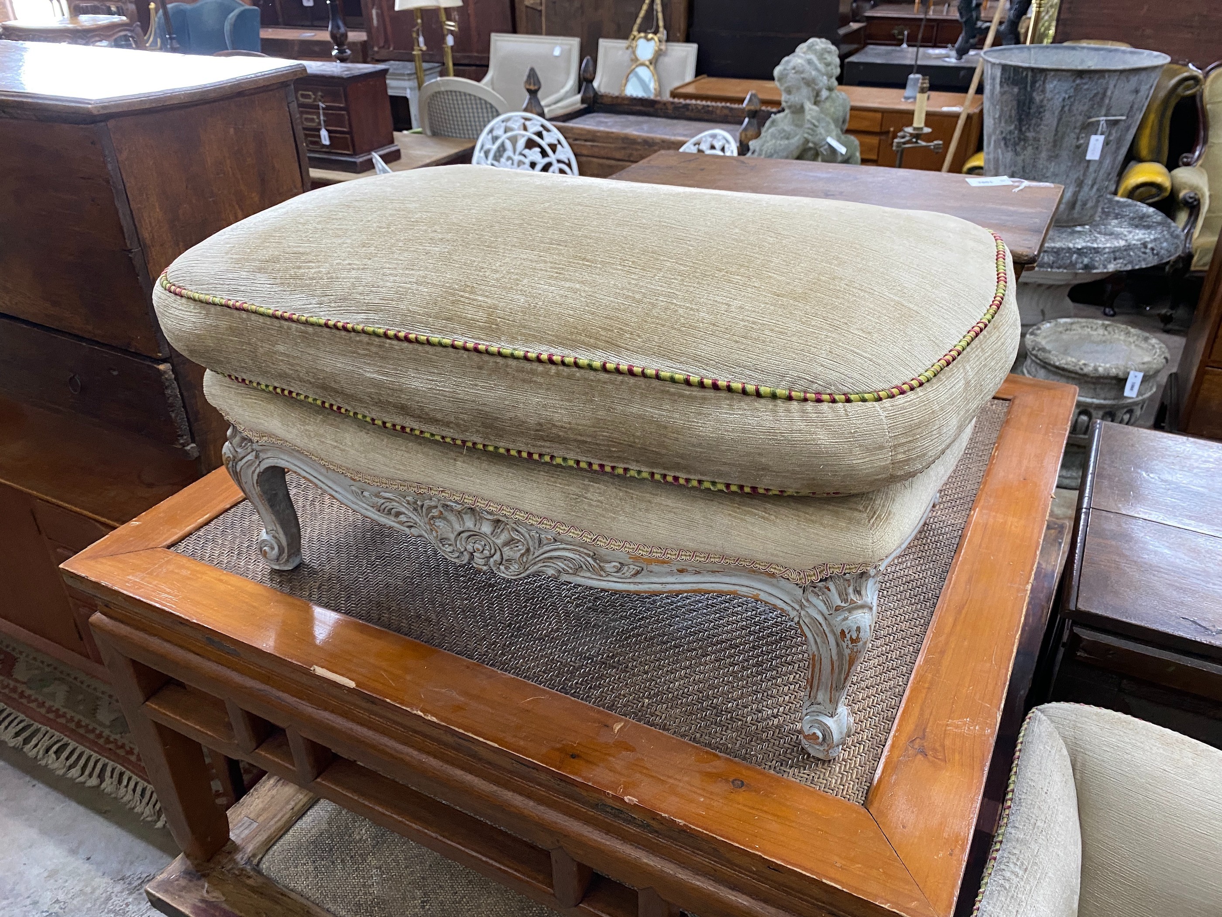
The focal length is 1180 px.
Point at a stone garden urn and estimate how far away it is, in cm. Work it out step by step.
Position in the image: (1095, 375)
Edge pixels: (1077, 485), (1097, 319)
Span in the image = sqrt((1097 - 1077)^2 + (485 - 319)^2) = 167 px
Actual span ≈ 36.3 cm
Depth = focal length * actual span / span in the image = 1180 * 36.3 / 167 = 256.5 cm
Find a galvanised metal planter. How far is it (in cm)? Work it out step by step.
Position in the image: (1067, 118)
Edge pixels: (1008, 174), (1131, 49)
Span in the image = sqrt((1131 - 1008)^2 + (174 - 49)^2) = 175 px
Actual span ≈ 38.3 cm
Depth = focal length * actual span / span in the image = 1180 * 38.3 / 175 = 258.3 cm
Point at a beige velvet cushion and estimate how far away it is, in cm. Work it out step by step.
Position in the image: (612, 313)
Edge pixels: (160, 289), (1010, 356)
Span in the image = sqrt((1010 - 160)^2 + (356 - 289)^2) = 853 px
Actual span ≈ 87.2 cm
Depth = focal length * actual span / span in the image = 1180 * 87.2 / 853 = 120.6 cm
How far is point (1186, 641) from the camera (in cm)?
153.3
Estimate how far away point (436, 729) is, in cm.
132.1
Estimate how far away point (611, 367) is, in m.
1.15
